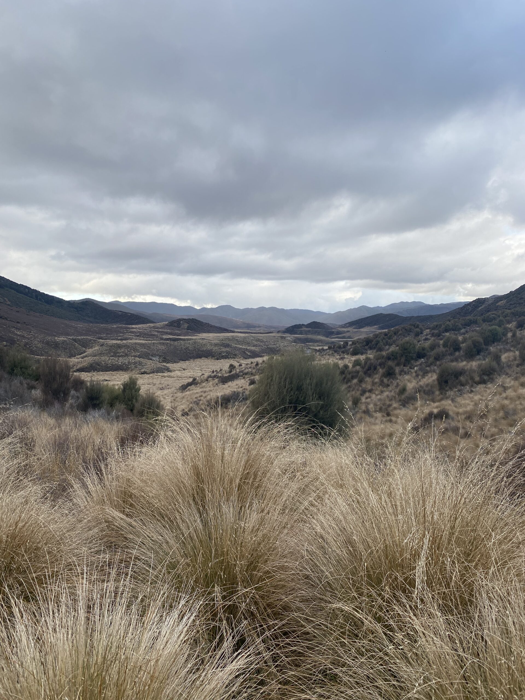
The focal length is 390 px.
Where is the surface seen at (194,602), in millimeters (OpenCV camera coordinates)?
(-357, 1330, 2051)

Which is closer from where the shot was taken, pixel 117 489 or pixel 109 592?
pixel 109 592

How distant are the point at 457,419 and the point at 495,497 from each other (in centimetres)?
1190

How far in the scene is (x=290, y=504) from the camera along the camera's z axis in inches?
128

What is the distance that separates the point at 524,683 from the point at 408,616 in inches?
19.8

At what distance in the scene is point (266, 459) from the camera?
12.4ft

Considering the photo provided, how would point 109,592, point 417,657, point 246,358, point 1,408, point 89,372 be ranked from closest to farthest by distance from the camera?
point 417,657
point 109,592
point 1,408
point 89,372
point 246,358

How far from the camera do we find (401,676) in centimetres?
153

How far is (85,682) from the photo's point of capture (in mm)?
1267

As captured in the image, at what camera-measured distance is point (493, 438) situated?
7688 millimetres

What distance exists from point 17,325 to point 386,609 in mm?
74468

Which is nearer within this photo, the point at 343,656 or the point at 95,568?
the point at 343,656

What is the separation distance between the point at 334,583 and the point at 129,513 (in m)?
2.02

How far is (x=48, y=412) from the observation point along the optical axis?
10281mm

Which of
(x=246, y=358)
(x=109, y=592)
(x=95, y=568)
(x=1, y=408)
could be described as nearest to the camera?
(x=109, y=592)

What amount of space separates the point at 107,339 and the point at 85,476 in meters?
76.4

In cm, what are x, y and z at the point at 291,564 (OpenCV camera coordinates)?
(18, 128, 233)

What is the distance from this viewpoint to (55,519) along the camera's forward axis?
9.54ft

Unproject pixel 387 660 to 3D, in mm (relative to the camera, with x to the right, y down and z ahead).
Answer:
(509, 1260, 1580)

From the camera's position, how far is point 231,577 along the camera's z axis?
86.9 inches

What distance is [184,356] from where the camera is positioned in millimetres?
63344

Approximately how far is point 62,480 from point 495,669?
15.4 ft

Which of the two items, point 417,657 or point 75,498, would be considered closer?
point 417,657
